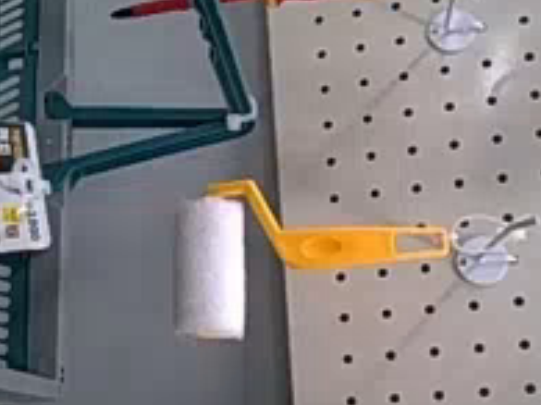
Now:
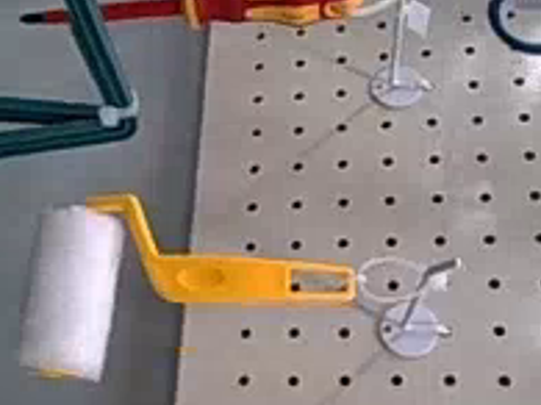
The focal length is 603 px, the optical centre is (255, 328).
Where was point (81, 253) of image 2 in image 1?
[219, 238]
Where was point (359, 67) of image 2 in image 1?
[414, 13]
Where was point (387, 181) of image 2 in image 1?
[450, 126]
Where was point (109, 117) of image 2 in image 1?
[233, 123]
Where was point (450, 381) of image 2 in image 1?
[519, 302]
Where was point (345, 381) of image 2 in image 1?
[430, 310]
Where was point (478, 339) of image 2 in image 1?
out of view
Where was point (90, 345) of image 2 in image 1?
[237, 312]
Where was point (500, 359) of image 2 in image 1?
out of view
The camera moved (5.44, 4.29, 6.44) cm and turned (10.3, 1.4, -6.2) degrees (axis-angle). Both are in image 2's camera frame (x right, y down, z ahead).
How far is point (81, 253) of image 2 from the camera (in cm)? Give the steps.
Match in image 1: (219, 238)
Lens distortion: small
With the camera's turn undone = (219, 238) rotated by (-10.3, -1.4, 6.2) degrees = (209, 343)
Disparity in x = 209 − 81 = 128 px
Pixels from centre = 209 − 255 = -46 px
Depth = (focal length × move right − pixels from centre × move ahead) / disparity = (603 × 5.44 − (-46) × 6.44) / 128 = (3280.32 − (-296.24)) / 128 = 3576.56 / 128 = 27.9 cm
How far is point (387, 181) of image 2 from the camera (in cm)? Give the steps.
Match in image 1: (450, 126)
Lens distortion: small
With the camera's turn undone = (450, 126) rotated by (-10.3, -1.4, 6.2) degrees = (441, 262)
Disparity in y = 262 − 181 = 81 px
Pixels from centre = 262 − 328 = -66 px
Depth = (focal length × move down − pixels from centre × move ahead) / disparity = (603 × 4.29 − (-66) × 6.44) / 81 = (2586.87 − (-425.04)) / 81 = 3011.91 / 81 = 37.2 cm
